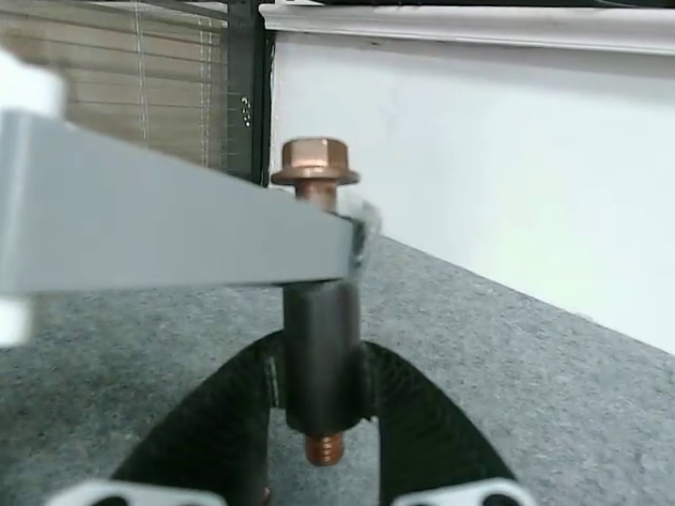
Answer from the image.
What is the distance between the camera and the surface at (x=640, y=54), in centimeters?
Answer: 37 cm
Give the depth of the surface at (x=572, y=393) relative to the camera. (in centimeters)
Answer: 35 cm
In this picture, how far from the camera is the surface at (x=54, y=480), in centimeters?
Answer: 26 cm
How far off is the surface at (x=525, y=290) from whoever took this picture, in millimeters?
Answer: 500 mm
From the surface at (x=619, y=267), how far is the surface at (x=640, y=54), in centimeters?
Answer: 18 cm
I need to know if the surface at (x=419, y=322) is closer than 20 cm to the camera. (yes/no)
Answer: no
